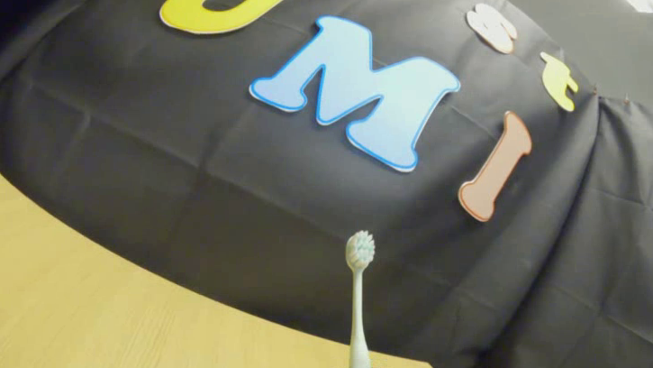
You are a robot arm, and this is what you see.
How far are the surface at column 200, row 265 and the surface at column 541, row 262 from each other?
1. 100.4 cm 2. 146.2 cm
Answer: 1.
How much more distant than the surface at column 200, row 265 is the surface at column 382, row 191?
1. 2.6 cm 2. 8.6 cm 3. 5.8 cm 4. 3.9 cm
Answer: 2.
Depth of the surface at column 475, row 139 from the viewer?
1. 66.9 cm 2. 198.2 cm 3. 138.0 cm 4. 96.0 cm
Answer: 1.
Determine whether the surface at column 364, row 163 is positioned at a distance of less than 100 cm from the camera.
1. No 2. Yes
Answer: 2.
